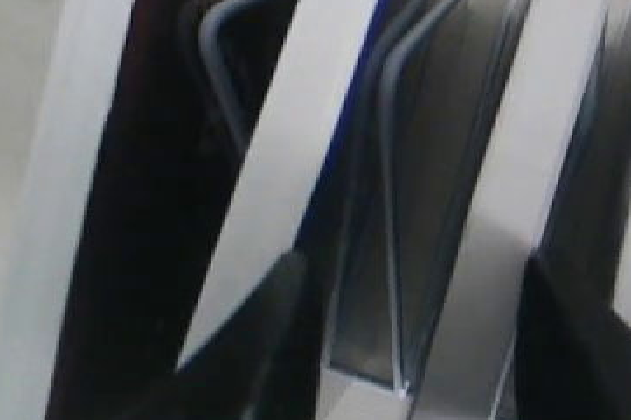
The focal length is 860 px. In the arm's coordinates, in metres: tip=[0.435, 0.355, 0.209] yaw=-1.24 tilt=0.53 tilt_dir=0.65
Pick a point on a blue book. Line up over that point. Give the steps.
Blue book: at (346, 42)
Going straight down, the gripper lands at: (429, 307)
Gap right in the picture ~ -0.015 m
Gap up in the picture ~ 0.040 m
Picture right, in the arm's axes = (cos(yaw), sin(yaw)) = (cos(-1.24), sin(-1.24)) = (0.325, -0.946)
Picture up, in the arm's axes = (-sin(yaw), cos(yaw)) = (0.946, 0.325)
Move = gap right * picture right + gap up * picture up = -0.015 * (0.325, -0.946) + 0.040 * (0.946, 0.325) = (0.033, 0.027) m
New position = tip + move = (0.435, 0.355) + (0.033, 0.027) = (0.468, 0.382) m
Distance to move = sqrt(0.033**2 + 0.027**2) = 0.043 m
Lined up before moving (within 0.02 m)? 0.043 >= 0.02, so no
